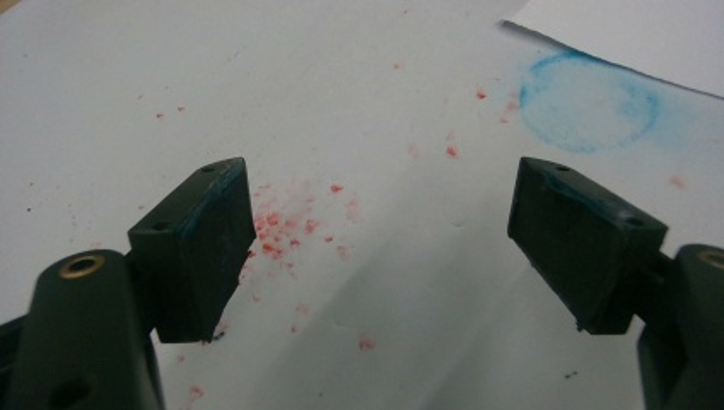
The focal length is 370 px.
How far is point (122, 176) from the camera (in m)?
0.17
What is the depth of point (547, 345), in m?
0.10
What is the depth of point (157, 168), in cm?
17.0
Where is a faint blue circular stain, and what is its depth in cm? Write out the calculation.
Position in the image: (588, 103)
Edges: (523, 82), (646, 131)
Span in pixels = √((646 - 523)² + (131 - 82)²) = 132 px
Actual span ≈ 4.6 cm
Distance from the camera = focal length · actual span / span in pixels = 370 · 4.6 / 132 = 12.9 cm
